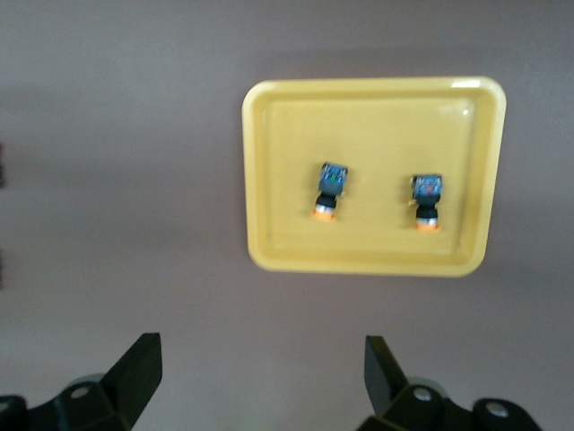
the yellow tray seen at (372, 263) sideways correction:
135 millimetres to the right
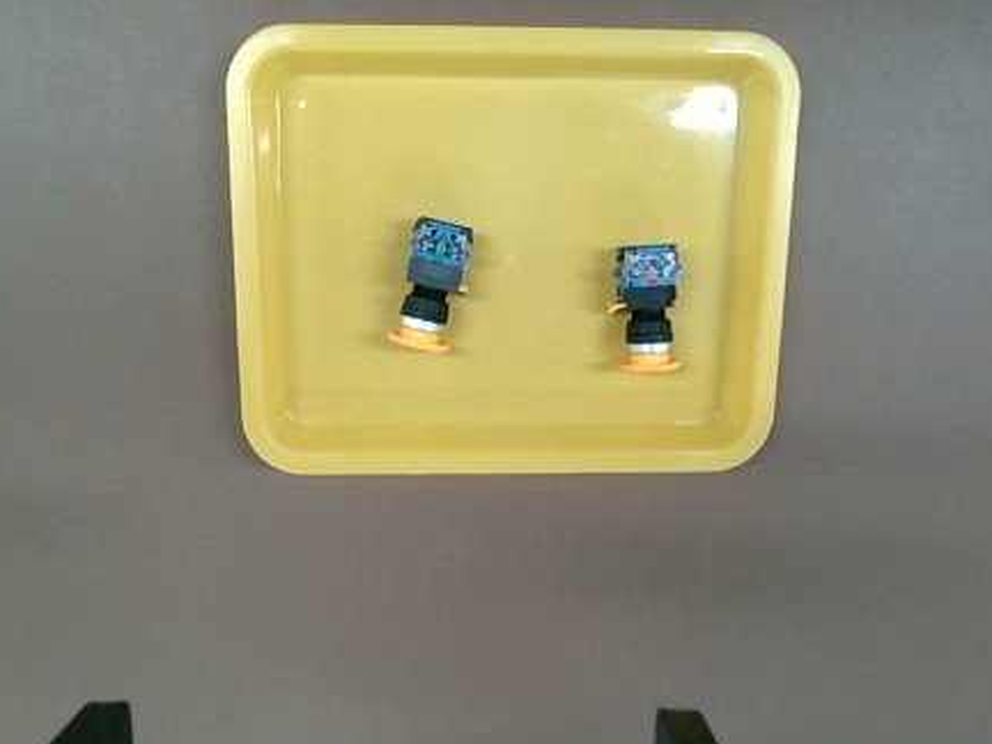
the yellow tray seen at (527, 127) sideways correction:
55 millimetres to the right
